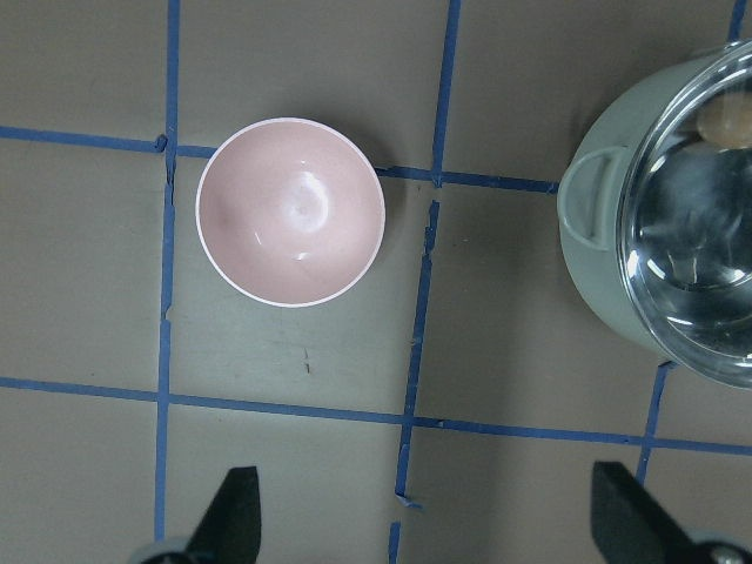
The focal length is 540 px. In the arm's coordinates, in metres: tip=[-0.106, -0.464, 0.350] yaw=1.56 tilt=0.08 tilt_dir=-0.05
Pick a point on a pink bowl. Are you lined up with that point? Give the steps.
Pink bowl: at (290, 214)
Going straight down, the gripper lands at: (393, 276)
Gap right in the picture: about -0.093 m
Gap up in the picture: about 0.060 m
Picture right, in the arm's axes = (cos(yaw), sin(yaw)) = (cos(1.56), sin(1.56)) = (0.011, 1.000)
Picture up, in the arm's axes = (-sin(yaw), cos(yaw)) = (-1.000, 0.011)
Move = gap right * picture right + gap up * picture up = -0.093 * (0.011, 1.000) + 0.060 * (-1.000, 0.011) = (-0.061, -0.092) m
Goal = tip + move = (-0.106, -0.464) + (-0.061, -0.092) = (-0.167, -0.556) m
Distance to move = sqrt((-0.061)^2 + (-0.092)^2) = 0.110 m
Lined up (within 0.02 m)? 0.110 >= 0.02, so no
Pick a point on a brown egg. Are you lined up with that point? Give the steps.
Brown egg: at (724, 118)
Going straight down, the gripper lands at: (393, 276)
Gap right in the picture: about 0.252 m
Gap up in the picture: about 0.133 m
Picture right, in the arm's axes = (cos(yaw), sin(yaw)) = (cos(1.56), sin(1.56)) = (0.011, 1.000)
Picture up, in the arm's axes = (-sin(yaw), cos(yaw)) = (-1.000, 0.011)
Move = gap right * picture right + gap up * picture up = 0.252 * (0.011, 1.000) + 0.133 * (-1.000, 0.011) = (-0.130, 0.253) m
Goal = tip + move = (-0.106, -0.464) + (-0.130, 0.253) = (-0.236, -0.211) m
Distance to move = sqrt((-0.130)^2 + 0.253^2) = 0.284 m
Lined up (within 0.02 m)? 0.284 >= 0.02, so no
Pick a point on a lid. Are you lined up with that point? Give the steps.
Lid: at (685, 206)
Going straight down, the gripper lands at: (393, 276)
Gap right in the picture: about 0.241 m
Gap up in the picture: about 0.065 m
Picture right, in the arm's axes = (cos(yaw), sin(yaw)) = (cos(1.56), sin(1.56)) = (0.011, 1.000)
Picture up, in the arm's axes = (-sin(yaw), cos(yaw)) = (-1.000, 0.011)
Move = gap right * picture right + gap up * picture up = 0.241 * (0.011, 1.000) + 0.065 * (-1.000, 0.011) = (-0.062, 0.242) m
Goal = tip + move = (-0.106, -0.464) + (-0.062, 0.242) = (-0.168, -0.222) m
Distance to move = sqrt((-0.062)^2 + 0.242^2) = 0.250 m
Lined up (within 0.02 m)? 0.250 >= 0.02, so no
